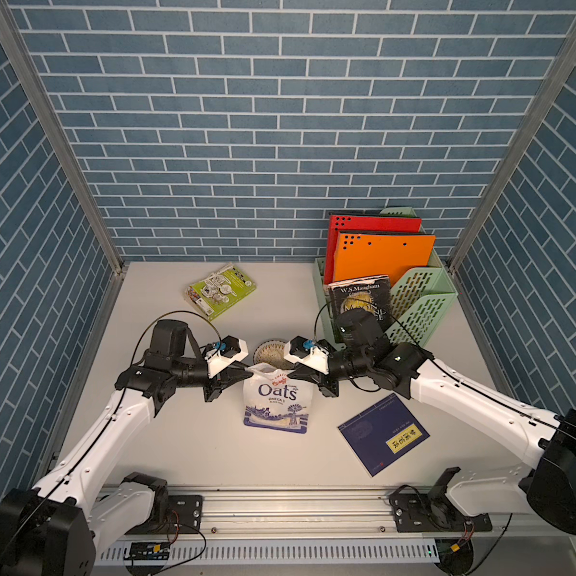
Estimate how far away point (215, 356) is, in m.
0.654
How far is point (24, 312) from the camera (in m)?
0.797
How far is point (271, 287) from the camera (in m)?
1.163
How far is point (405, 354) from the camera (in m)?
0.589
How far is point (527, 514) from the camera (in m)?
0.508
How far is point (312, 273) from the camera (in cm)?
118.7
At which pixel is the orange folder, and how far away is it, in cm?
(356, 255), 90.4 cm
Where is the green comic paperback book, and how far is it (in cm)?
(211, 294), 110.6 cm
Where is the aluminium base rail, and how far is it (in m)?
(233, 516), 0.764 m
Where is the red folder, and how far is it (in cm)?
(338, 224), 93.6 cm
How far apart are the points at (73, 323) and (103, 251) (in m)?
0.291
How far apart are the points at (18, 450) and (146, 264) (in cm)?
65.9
